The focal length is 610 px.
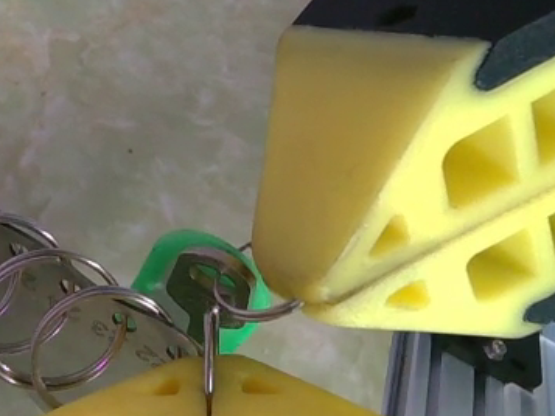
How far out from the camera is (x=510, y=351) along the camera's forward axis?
0.408 m

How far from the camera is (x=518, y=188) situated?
8.4 centimetres

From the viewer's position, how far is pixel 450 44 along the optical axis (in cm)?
7.4

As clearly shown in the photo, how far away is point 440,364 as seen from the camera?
15.52 inches

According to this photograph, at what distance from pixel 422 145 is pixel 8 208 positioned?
0.981 ft

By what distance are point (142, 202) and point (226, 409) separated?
0.304 m

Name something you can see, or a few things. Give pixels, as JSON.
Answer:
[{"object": "green tag", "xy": [171, 261]}]

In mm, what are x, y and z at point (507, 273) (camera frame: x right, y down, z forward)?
(34, 10, 96)

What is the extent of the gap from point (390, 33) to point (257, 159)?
1.179 feet

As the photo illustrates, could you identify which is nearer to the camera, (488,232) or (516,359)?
(488,232)

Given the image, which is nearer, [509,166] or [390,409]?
[509,166]

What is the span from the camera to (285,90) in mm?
91

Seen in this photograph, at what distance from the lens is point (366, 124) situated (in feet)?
0.260

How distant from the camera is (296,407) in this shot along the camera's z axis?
0.076 meters

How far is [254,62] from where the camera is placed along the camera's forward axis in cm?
51.6

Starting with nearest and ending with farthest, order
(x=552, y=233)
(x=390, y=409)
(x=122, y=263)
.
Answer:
1. (x=552, y=233)
2. (x=122, y=263)
3. (x=390, y=409)

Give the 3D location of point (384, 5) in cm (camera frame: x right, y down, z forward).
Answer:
(1.5, -3.0, 8.9)

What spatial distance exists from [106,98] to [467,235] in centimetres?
36.6
